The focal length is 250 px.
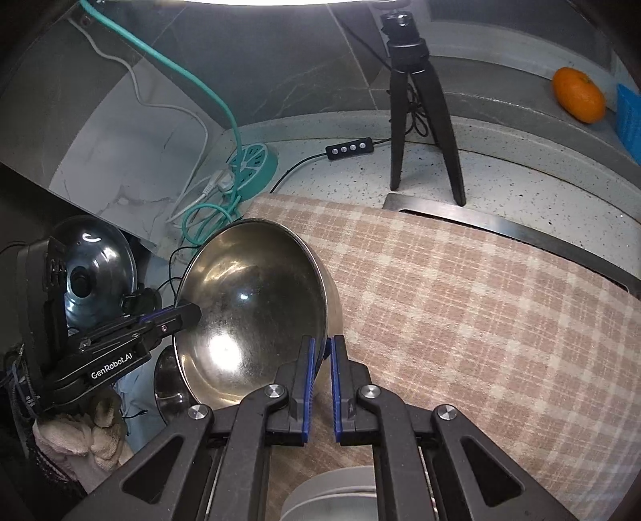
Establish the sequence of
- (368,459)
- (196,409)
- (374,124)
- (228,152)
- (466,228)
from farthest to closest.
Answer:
(228,152) > (374,124) > (466,228) > (368,459) > (196,409)

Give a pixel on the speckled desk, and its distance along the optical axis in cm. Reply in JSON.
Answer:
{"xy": [360, 176], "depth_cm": 31.6}

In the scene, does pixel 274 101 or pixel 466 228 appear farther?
pixel 274 101

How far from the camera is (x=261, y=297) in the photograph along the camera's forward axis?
0.20 m

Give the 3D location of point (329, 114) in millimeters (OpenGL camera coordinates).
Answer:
(11, 248, -318)

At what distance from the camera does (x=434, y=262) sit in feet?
0.70

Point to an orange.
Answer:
(579,94)

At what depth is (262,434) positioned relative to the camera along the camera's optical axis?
2.38 inches

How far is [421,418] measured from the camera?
69 millimetres

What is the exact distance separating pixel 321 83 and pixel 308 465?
1.530 ft

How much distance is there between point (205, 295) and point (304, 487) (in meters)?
0.20

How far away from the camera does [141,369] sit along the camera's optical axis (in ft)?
1.37

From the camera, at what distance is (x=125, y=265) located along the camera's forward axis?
46.3cm

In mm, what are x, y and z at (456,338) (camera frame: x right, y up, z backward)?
(114, -51, -184)

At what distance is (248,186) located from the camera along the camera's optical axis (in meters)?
0.38

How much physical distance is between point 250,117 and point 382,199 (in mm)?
315

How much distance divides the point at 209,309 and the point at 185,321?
2.9cm

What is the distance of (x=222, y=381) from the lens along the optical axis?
0.600 ft

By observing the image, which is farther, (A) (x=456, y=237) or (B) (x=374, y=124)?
(B) (x=374, y=124)
